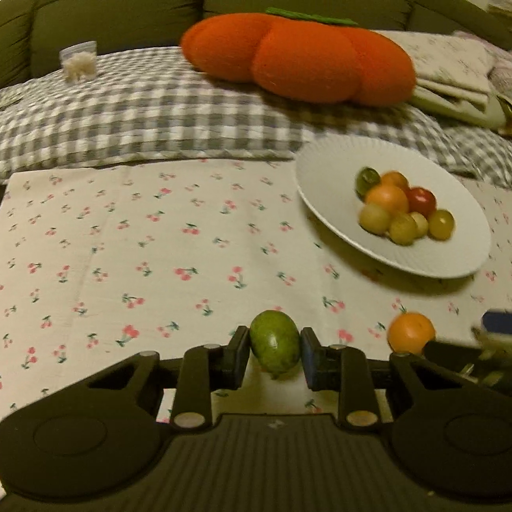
Q: Which would take fewer copies to span the length of a table: the orange pumpkin cushion at (304,61) or the green fruit at (275,347)?
(a) the orange pumpkin cushion
(b) the green fruit
A: a
Q: If the green fruit at (275,347) and the orange pumpkin cushion at (304,61) were each laid flat in a case, which would need the longer case, the green fruit at (275,347) or the orange pumpkin cushion at (304,61)?
(a) the green fruit
(b) the orange pumpkin cushion
A: b
